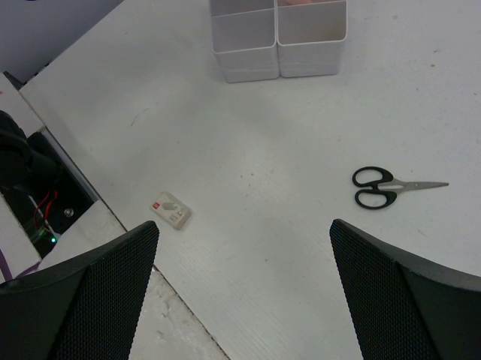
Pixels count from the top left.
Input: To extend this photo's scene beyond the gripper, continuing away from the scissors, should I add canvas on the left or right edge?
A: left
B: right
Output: A
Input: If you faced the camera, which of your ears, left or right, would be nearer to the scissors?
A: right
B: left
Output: B
